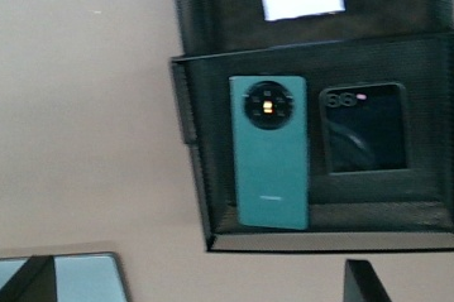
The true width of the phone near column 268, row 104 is 70mm.
